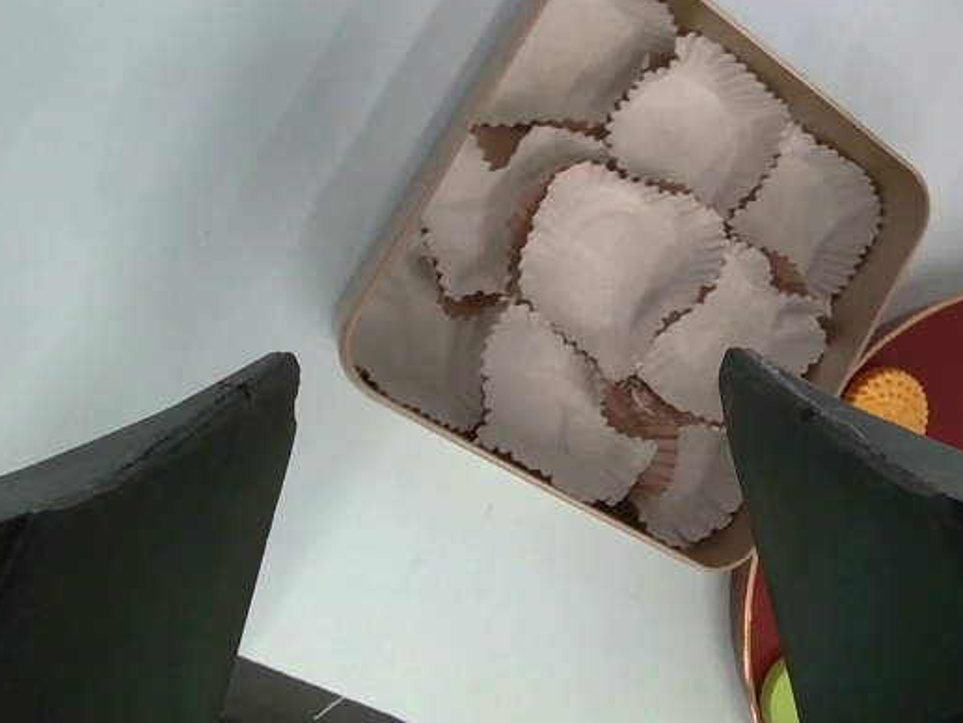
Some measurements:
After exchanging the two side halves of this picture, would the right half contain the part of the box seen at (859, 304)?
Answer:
No.
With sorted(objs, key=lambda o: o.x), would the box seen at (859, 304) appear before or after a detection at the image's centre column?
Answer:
After.
